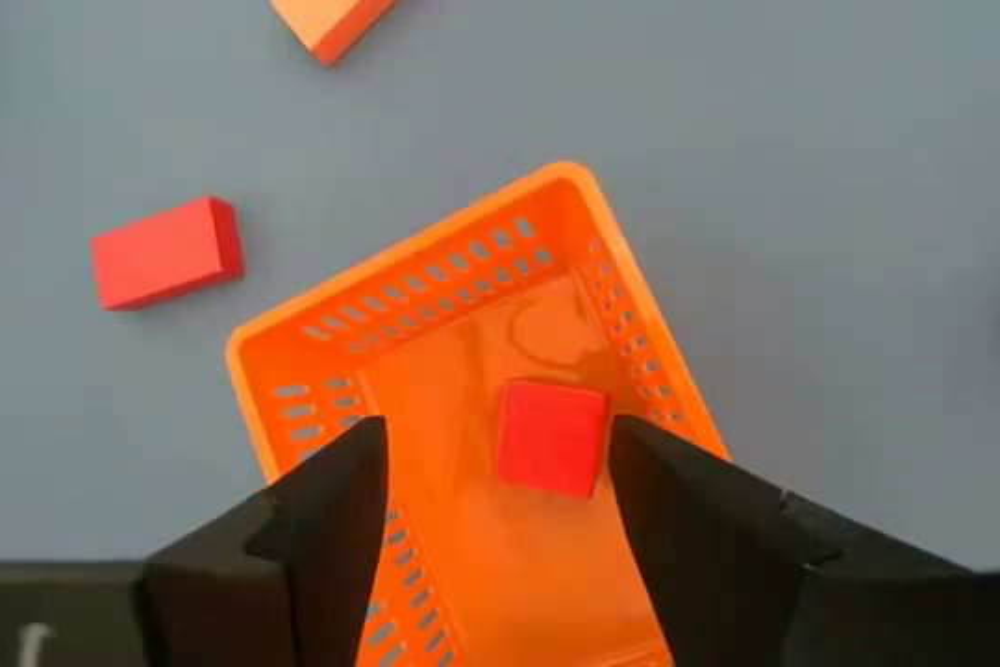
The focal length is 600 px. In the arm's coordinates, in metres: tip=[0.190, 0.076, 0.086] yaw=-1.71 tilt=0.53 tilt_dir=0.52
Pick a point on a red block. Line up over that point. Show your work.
Red block: at (165, 256)
Spot straight below the gripper: (557, 412)
Gap right in the picture ≈ -0.149 m
Gap up in the picture ≈ 0.054 m
Picture right, in the arm's axes = (cos(yaw), sin(yaw)) = (cos(-1.71), sin(-1.71)) = (-0.139, -0.990)
Picture up, in the arm's axes = (-sin(yaw), cos(yaw)) = (0.990, -0.139)
Move = gap right × picture right + gap up × picture up = -0.149 × (-0.139, -0.990) + 0.054 × (0.990, -0.139) = (0.074, 0.140) m
New position = tip + move = (0.190, 0.076) + (0.074, 0.140) = (0.264, 0.216) m
Distance to move = √(0.074² + 0.140²) = 0.158 m
Lined up to begin with (within 0.02 m)? 0.158 ≥ 0.02, so no
